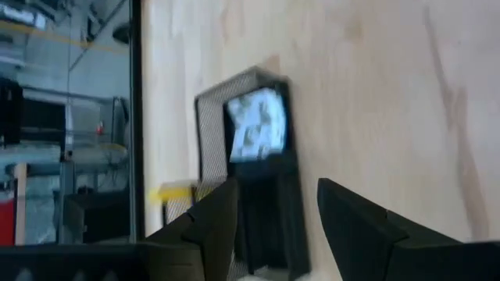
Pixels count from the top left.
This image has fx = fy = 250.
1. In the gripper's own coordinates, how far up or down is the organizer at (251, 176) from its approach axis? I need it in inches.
Go 2.4 in down.
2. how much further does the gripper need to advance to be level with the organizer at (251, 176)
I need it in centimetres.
Something like 12.8 cm.
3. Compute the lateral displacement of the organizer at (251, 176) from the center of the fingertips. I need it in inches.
For the organizer at (251, 176): 0.4 in left.
